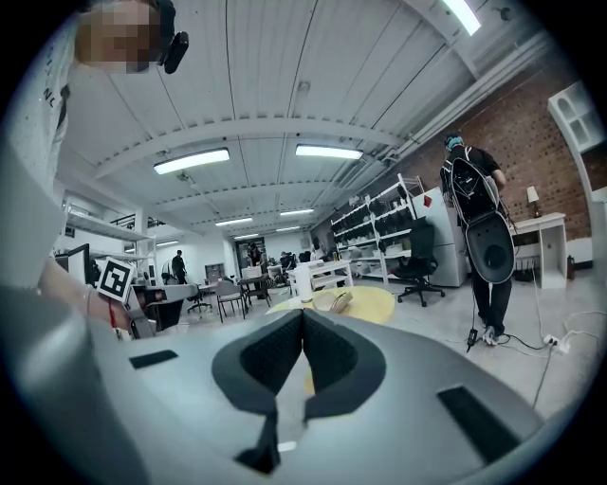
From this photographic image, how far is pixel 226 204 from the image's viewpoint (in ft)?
12.442

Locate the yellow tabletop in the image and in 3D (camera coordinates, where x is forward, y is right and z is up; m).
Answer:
(372, 304), at (0.542, 0.294, -0.272)

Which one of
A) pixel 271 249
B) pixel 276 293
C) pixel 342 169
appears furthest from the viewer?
pixel 271 249

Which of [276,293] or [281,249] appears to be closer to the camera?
[276,293]

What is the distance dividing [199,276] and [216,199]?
2892mm

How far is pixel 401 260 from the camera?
1.957m

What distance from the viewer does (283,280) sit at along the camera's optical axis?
4867mm

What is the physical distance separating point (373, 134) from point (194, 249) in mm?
5755

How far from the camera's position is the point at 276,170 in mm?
2919

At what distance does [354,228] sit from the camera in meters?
3.596

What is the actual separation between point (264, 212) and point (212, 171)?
233.3 centimetres

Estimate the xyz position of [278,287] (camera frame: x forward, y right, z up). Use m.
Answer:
(4.655, -0.811, -1.590)

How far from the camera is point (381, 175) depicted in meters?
3.057

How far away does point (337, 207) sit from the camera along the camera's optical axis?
16.285 feet

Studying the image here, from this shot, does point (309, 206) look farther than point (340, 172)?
Yes

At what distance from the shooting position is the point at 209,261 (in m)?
4.368

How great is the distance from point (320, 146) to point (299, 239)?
11.643 ft

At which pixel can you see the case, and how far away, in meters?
[339,302], 0.513 meters

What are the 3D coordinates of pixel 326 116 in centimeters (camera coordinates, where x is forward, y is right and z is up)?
(172.3, 35.8, 182.7)
